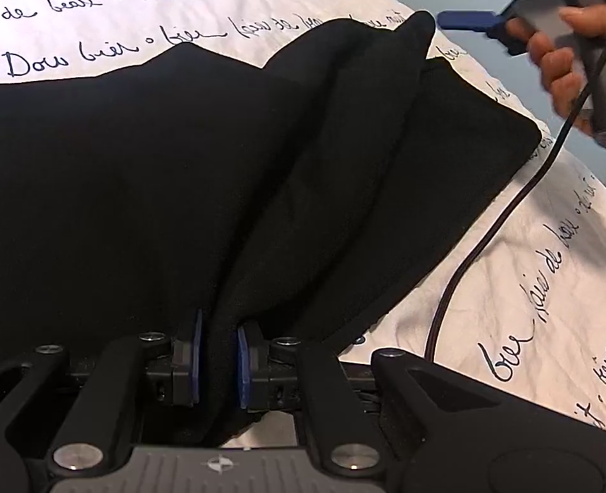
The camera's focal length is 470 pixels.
Q1. How far back from the lens is the spot at 581,24?
1. 2.0 cm 2. 20.6 cm 3. 4.4 cm 4. 9.5 cm
A1. 2

Q2. Under 40 cm from the camera, the spot at 437,166?
1. Yes 2. No
A2. 1

Q3. Does the camera see the spot at 556,242 from a shorter distance than the spot at 37,269?
1. Yes 2. No
A3. 2

Q4. the depth at the spot at 538,390?
1. 4.9 cm 2. 19.6 cm 3. 39.3 cm 4. 9.8 cm
A4. 2

Q5. Please determine whether the spot at 353,215 is closer to the camera than the spot at 208,25.
1. No 2. Yes
A5. 2

Q6. What distance separates the spot at 556,242 from the spot at 37,269?
1. 48.7 cm 2. 30.2 cm 3. 78.3 cm
A6. 2

